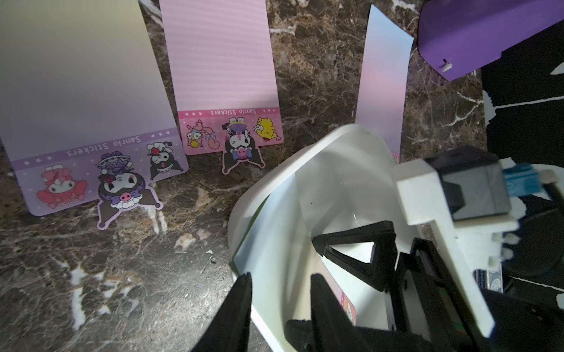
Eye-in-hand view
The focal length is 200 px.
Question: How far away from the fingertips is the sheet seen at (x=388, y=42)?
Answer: 13.0 in in a straight line.

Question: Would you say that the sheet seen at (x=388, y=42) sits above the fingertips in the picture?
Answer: Yes.

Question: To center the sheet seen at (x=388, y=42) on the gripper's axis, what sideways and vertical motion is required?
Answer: Move 6.3 in to the right and 4.5 in up.

